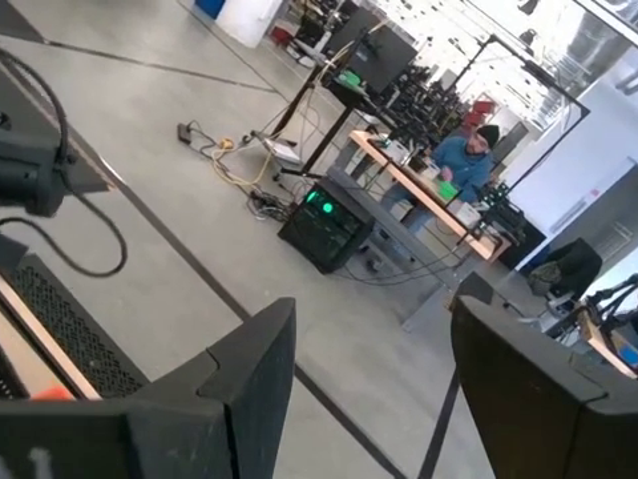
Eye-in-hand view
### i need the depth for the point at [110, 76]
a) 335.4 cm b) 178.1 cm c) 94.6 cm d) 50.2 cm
a) 335.4 cm

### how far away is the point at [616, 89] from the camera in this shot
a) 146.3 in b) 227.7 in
a) 146.3 in

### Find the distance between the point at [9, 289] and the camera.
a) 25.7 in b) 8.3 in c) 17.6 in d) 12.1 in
a) 25.7 in

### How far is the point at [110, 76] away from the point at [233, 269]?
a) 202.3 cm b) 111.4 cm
a) 202.3 cm

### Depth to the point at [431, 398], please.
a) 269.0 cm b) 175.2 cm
a) 269.0 cm

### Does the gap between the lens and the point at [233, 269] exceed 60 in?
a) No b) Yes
b) Yes

